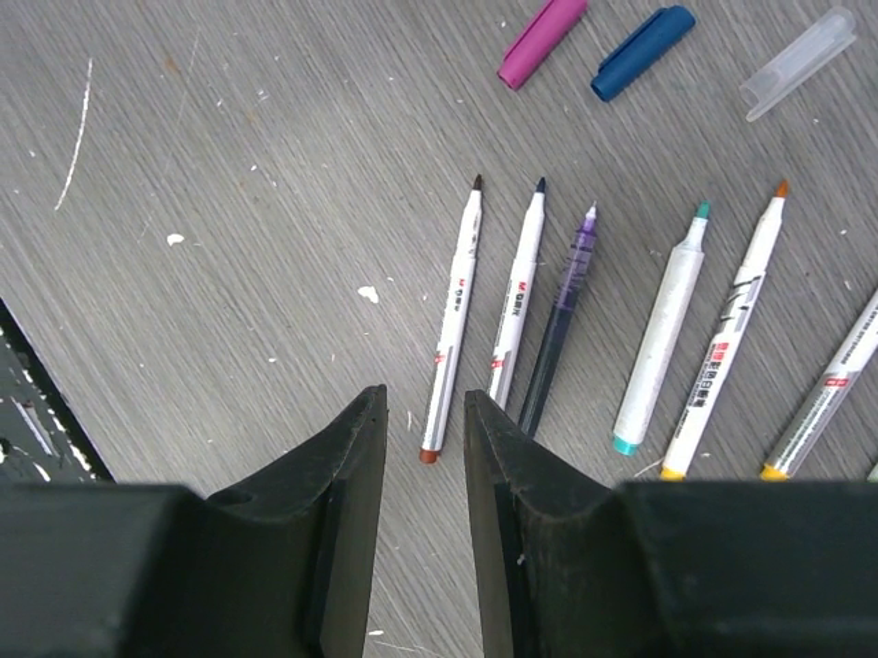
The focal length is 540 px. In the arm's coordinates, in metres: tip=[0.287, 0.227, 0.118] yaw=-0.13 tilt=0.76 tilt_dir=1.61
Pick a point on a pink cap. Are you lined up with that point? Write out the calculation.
Pink cap: at (546, 28)
Going straight down, the gripper lands at: (462, 346)
Gap right in the image ≈ 0.035 m
Gap up in the image ≈ 0.132 m
Image right, in the arm's axes = (cos(yaw), sin(yaw)) = (cos(-0.13), sin(-0.13)) = (0.992, -0.130)
Image up, in the arm's axes = (-sin(yaw), cos(yaw)) = (0.130, 0.992)
Move = gap right · image right + gap up · image up = 0.035 · (0.992, -0.130) + 0.132 · (0.130, 0.992) = (0.052, 0.126) m
Target = tip + move = (0.287, 0.227) + (0.052, 0.126) = (0.339, 0.353) m
Length of the move = √(0.052² + 0.126²) = 0.136 m
Lined up (within 0.02 m)? 0.136 ≥ 0.02, so no
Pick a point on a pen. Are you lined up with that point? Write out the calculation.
Pen: at (446, 357)
Going straight down, the gripper lands at: (462, 346)
Gap right in the image ≈ -0.007 m
Gap up in the image ≈ -0.004 m
Image right, in the arm's axes = (cos(yaw), sin(yaw)) = (cos(-0.13), sin(-0.13)) = (0.992, -0.130)
Image up, in the arm's axes = (-sin(yaw), cos(yaw)) = (0.130, 0.992)
Move = gap right · image right + gap up · image up = -0.007 · (0.992, -0.130) + (-0.004) · (0.130, 0.992) = (-0.007, -0.003) m
Target = tip + move = (0.287, 0.227) + (-0.007, -0.003) = (0.280, 0.224) m
Length of the move = √((-0.007)² + (-0.003)²) = 0.008 m
Lined up (within 0.02 m)? 0.008 < 0.02, so yes
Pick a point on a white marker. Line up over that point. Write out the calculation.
White marker: at (687, 257)
Going straight down, the gripper lands at: (462, 346)
Gap right in the image ≈ 0.094 m
Gap up in the image ≈ 0.040 m
Image right, in the arm's axes = (cos(yaw), sin(yaw)) = (cos(-0.13), sin(-0.13)) = (0.992, -0.130)
Image up, in the arm's axes = (-sin(yaw), cos(yaw)) = (0.130, 0.992)
Move = gap right · image right + gap up · image up = 0.094 · (0.992, -0.130) + 0.040 · (0.130, 0.992) = (0.098, 0.027) m
Target = tip + move = (0.287, 0.227) + (0.098, 0.027) = (0.385, 0.254) m
Length of the move = √(0.098² + 0.027²) = 0.102 m
Lined up before the move (within 0.02 m)? 0.102 ≥ 0.02, so no
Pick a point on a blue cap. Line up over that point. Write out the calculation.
Blue cap: at (668, 23)
Going straight down, the gripper lands at: (462, 346)
Gap right in the image ≈ 0.081 m
Gap up in the image ≈ 0.130 m
Image right, in the arm's axes = (cos(yaw), sin(yaw)) = (cos(-0.13), sin(-0.13)) = (0.992, -0.130)
Image up, in the arm's axes = (-sin(yaw), cos(yaw)) = (0.130, 0.992)
Move = gap right · image right + gap up · image up = 0.081 · (0.992, -0.130) + 0.130 · (0.130, 0.992) = (0.097, 0.118) m
Target = tip + move = (0.287, 0.227) + (0.097, 0.118) = (0.384, 0.345) m
Length of the move = √(0.097² + 0.118²) = 0.153 m
Lined up before the move (within 0.02 m)? 0.153 ≥ 0.02, so no
